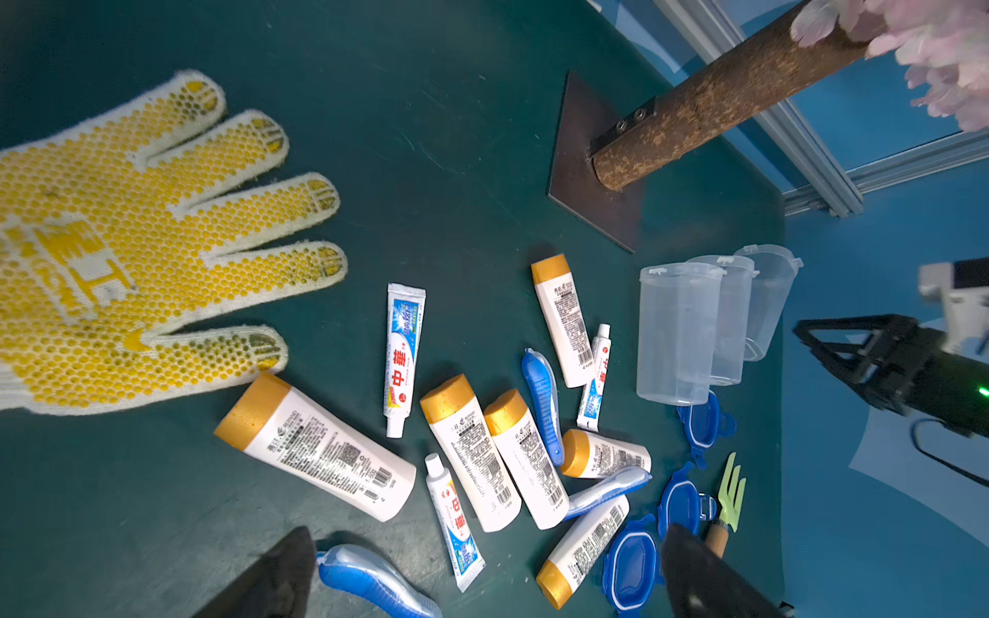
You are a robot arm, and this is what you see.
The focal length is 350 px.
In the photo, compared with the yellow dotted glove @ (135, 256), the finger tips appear lower.
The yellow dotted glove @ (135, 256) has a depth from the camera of 19cm.
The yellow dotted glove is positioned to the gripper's left.
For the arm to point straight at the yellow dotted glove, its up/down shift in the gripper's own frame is 4cm up.
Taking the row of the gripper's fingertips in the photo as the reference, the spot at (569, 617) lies below it.
